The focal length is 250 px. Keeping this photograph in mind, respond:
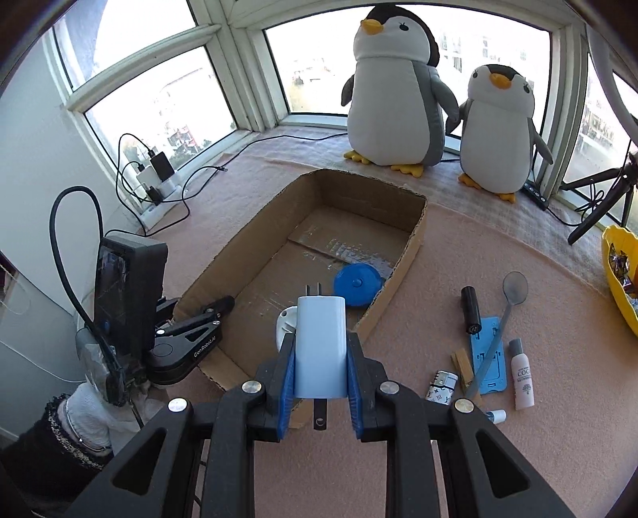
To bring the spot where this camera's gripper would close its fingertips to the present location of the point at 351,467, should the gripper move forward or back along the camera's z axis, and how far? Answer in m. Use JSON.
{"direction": "forward", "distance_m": 0.038}

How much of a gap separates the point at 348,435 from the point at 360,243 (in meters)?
0.213

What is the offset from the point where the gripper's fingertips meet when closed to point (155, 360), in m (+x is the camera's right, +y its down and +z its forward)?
(-0.122, 0.025, 0.016)

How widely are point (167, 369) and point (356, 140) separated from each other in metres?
0.428

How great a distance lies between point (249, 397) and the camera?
7.2 centimetres

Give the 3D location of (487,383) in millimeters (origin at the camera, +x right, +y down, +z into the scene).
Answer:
(156, 99, 176)

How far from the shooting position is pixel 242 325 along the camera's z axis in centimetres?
26.5

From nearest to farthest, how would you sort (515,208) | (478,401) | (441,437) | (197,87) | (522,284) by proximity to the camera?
(441,437)
(478,401)
(522,284)
(515,208)
(197,87)

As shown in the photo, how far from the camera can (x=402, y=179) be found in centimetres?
36.4

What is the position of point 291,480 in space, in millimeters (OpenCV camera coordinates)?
(-26, 184, 166)

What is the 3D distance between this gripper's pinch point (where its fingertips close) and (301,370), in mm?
31

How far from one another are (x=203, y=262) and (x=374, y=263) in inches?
9.78

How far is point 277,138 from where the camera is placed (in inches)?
21.94

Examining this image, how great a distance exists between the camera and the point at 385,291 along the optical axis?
0.197 metres

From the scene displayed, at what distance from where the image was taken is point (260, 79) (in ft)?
1.600

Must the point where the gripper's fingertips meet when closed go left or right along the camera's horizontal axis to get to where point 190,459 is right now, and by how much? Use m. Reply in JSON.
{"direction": "left", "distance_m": 0.040}

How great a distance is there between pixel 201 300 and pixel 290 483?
0.694 ft

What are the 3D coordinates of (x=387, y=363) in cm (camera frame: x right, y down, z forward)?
(6.3, 8.1, 21.6)

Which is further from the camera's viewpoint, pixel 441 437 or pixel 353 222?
pixel 353 222

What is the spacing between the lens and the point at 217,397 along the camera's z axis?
8.85 inches

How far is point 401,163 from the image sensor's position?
372 mm

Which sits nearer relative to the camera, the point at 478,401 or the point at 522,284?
the point at 478,401

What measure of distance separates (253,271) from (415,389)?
226 millimetres

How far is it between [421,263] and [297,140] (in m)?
0.438

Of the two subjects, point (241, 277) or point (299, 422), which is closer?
point (299, 422)

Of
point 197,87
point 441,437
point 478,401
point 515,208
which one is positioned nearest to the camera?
point 441,437

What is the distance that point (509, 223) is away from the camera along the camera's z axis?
27.5cm
